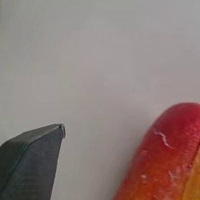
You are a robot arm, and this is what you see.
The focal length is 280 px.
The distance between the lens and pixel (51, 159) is 9 centimeters.
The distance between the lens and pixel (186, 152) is 12 centimeters.
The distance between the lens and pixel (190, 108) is 14 centimeters.
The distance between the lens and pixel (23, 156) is 7 centimeters.
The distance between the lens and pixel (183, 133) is 13 centimeters.
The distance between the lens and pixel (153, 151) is 13 centimeters.
